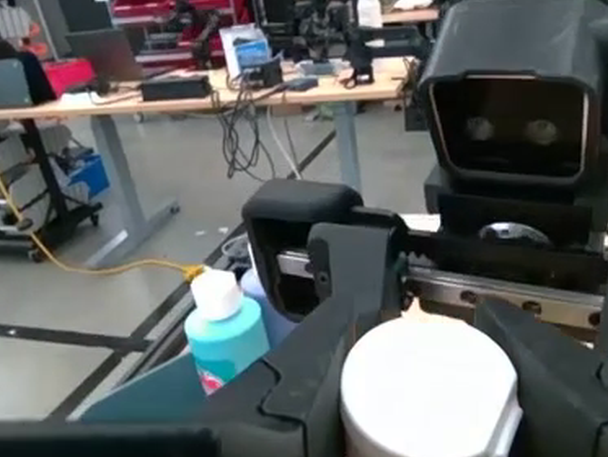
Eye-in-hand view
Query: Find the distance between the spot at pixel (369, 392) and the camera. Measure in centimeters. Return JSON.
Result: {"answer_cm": 7.5}
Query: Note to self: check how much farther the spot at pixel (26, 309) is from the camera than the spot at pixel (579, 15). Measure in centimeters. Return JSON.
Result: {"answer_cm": 231.4}
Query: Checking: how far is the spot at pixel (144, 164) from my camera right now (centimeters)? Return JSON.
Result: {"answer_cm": 401.7}
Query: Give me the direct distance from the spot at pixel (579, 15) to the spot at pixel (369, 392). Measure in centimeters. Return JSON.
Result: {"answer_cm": 11.6}
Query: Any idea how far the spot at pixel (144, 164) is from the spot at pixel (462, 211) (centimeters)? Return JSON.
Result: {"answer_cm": 405.5}
